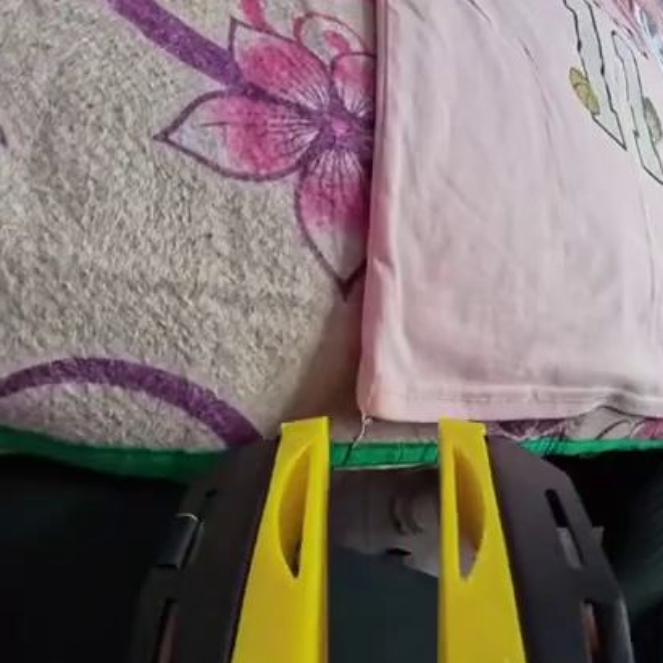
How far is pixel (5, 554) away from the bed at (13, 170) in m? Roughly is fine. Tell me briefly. Roughly 0.15 m in a straight line.
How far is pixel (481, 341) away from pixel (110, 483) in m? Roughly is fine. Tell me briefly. Roughly 0.22 m in a straight line.
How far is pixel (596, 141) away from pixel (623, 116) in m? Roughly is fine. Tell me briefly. Roughly 0.14 m in a straight line.
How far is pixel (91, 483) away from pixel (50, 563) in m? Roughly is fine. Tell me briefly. Roughly 0.04 m in a straight line.
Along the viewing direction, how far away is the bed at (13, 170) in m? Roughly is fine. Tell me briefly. I'd say 0.15 m.
